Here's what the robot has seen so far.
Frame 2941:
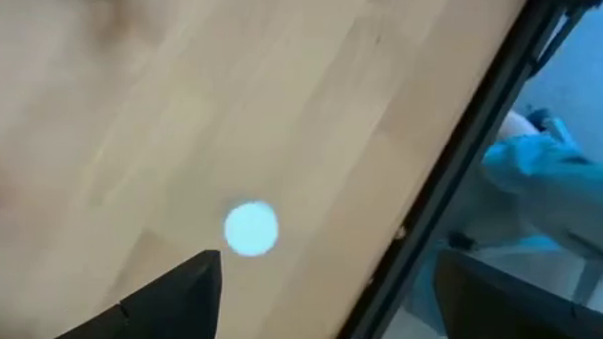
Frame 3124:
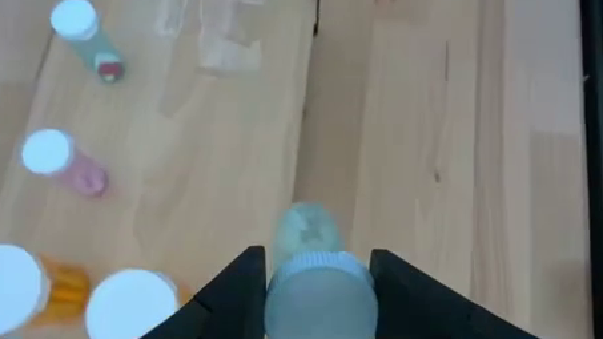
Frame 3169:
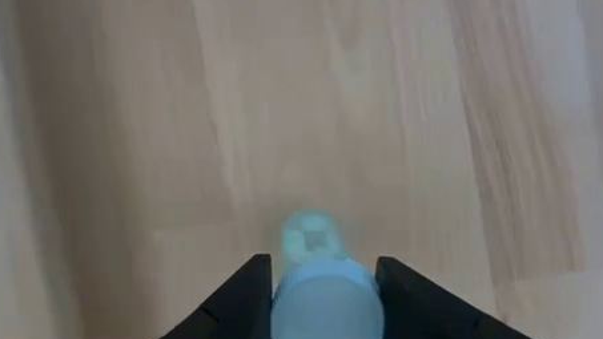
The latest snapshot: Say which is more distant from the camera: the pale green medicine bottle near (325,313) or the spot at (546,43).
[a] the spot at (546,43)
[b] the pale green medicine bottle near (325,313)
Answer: a
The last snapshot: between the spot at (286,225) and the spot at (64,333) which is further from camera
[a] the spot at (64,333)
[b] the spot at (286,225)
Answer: b
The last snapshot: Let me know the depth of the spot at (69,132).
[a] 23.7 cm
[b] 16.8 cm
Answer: b
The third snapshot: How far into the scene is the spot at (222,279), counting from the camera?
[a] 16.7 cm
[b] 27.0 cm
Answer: a
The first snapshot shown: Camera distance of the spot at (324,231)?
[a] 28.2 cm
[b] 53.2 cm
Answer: a
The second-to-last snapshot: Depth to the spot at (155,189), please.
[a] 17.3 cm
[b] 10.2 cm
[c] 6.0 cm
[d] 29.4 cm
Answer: d
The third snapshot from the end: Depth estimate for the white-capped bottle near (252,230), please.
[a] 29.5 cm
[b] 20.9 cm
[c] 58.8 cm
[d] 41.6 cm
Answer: b
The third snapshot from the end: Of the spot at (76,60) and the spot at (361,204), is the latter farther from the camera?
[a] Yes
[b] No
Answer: a
